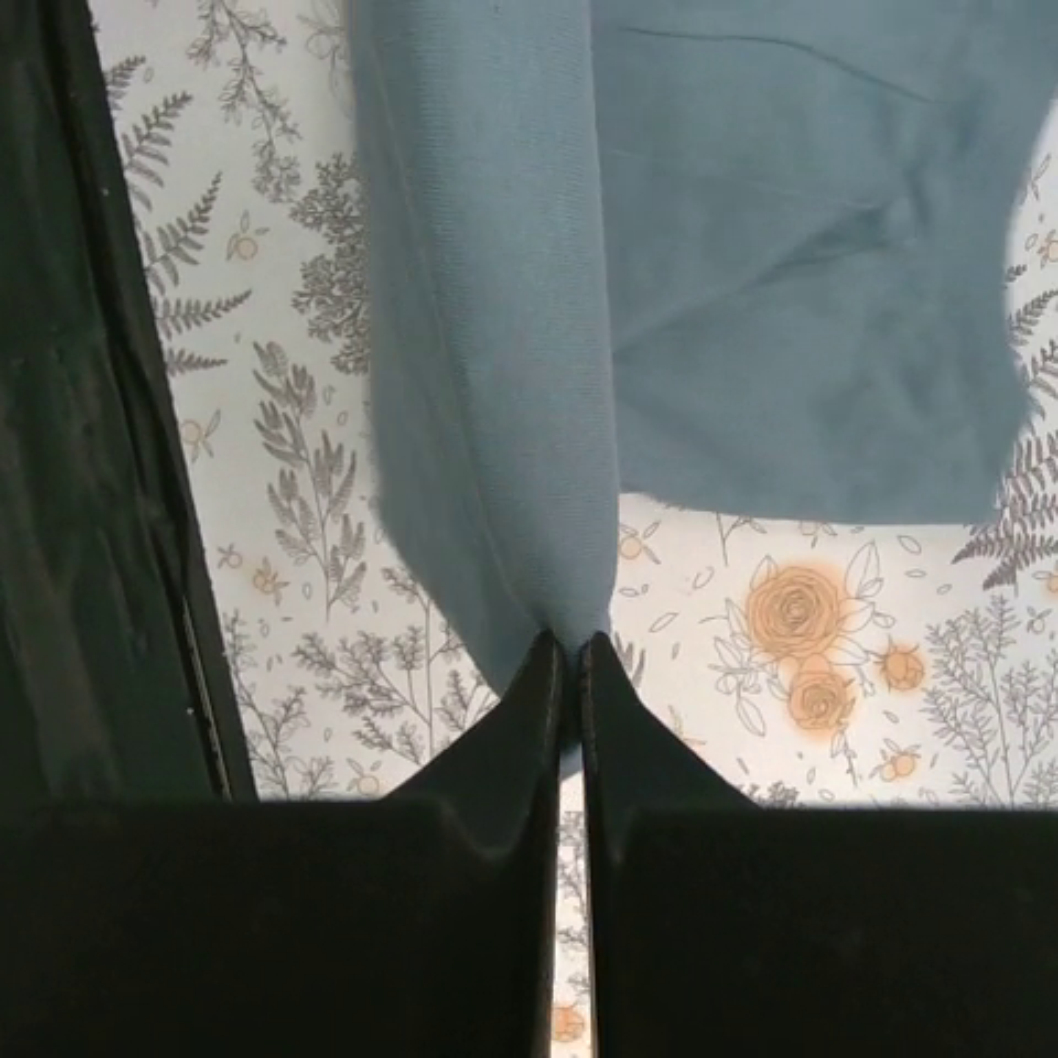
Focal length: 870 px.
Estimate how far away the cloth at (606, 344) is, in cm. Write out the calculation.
True size ≈ 25.8 cm
Edges: (373, 344), (1008, 344)
Size in pixels = 1008 − 373 = 635 px
Depth = focal length × true size / size in pixels = 870 × 25.8 / 635 = 35.3 cm
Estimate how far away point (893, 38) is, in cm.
33.3
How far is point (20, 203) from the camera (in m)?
0.31
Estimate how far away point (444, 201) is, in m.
0.13
